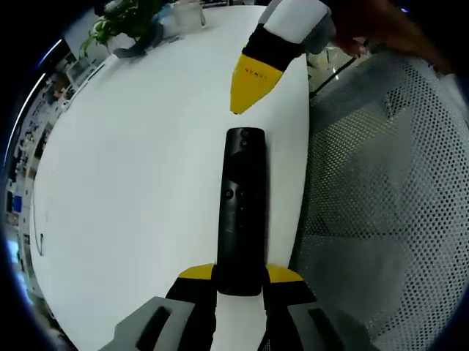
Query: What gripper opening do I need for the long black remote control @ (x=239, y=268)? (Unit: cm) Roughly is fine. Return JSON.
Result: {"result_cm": 3}
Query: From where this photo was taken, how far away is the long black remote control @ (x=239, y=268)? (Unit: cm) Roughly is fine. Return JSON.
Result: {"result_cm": 10}
